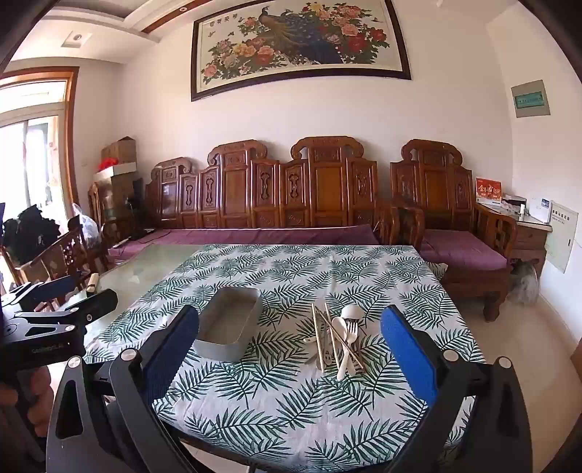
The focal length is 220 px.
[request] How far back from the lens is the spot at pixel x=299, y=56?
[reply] 124.7 centimetres
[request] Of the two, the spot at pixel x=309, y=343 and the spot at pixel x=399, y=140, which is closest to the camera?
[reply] the spot at pixel x=309, y=343
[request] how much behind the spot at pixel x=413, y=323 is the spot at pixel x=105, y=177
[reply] 105.9 centimetres
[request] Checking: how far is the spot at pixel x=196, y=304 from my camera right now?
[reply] 59.1 centimetres
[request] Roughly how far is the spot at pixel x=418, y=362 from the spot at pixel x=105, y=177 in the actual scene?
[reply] 240.8 centimetres
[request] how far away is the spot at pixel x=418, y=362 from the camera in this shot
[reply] 7.1 centimetres
